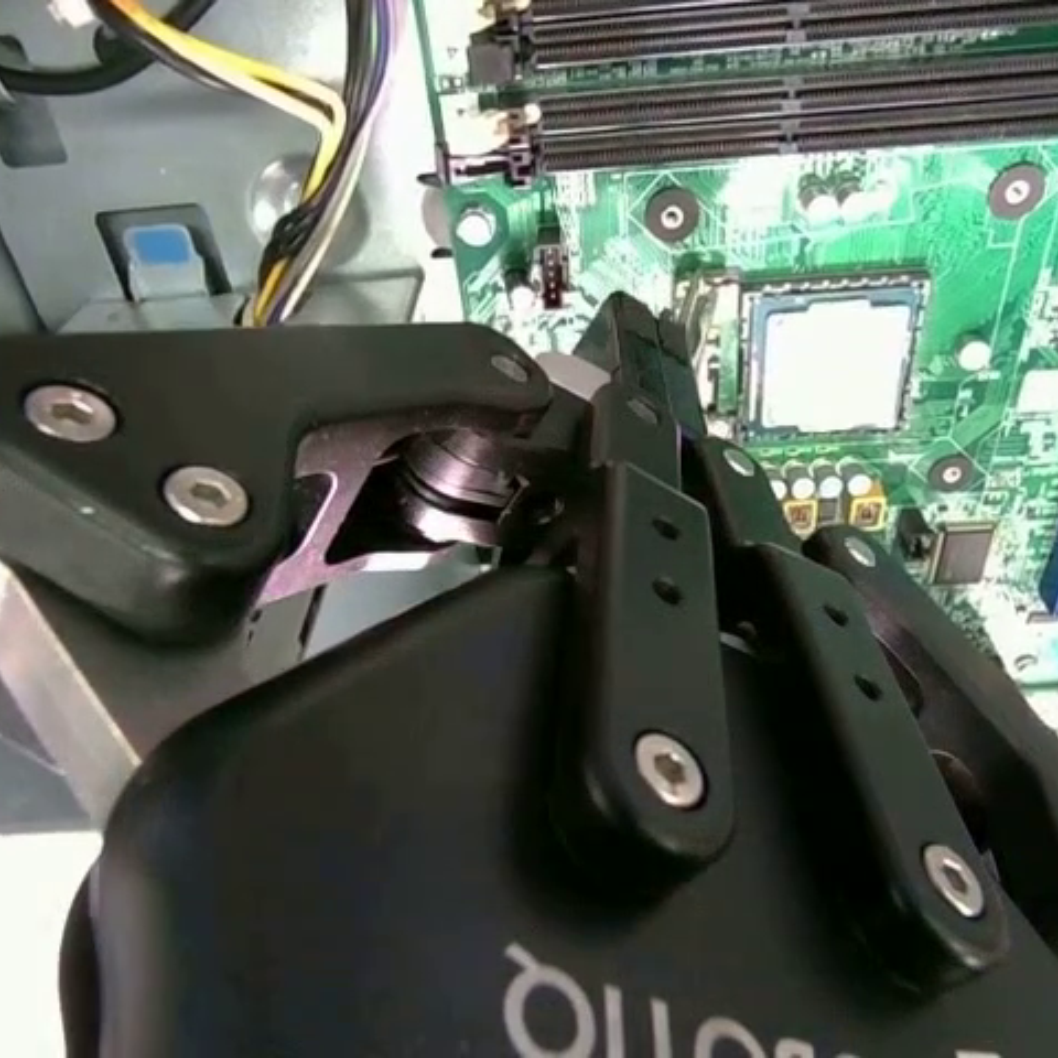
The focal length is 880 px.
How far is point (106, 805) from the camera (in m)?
0.068
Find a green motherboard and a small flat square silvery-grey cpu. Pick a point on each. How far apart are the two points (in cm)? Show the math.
Green motherboard: at (1008, 289), depth ~ 20.4 cm
Small flat square silvery-grey cpu: at (832, 364), depth ~ 21.0 cm
Difference in the image plane ~ 4.3 cm
Depth difference = 21.0 - 20.4 = 0.6 cm
Total distance = sqrt(difference in the image plane**2 + depth difference**2) = sqrt(4.3**2 + 0.6**2) = 4.3 cm
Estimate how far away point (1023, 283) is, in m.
0.203
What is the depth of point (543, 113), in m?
0.175
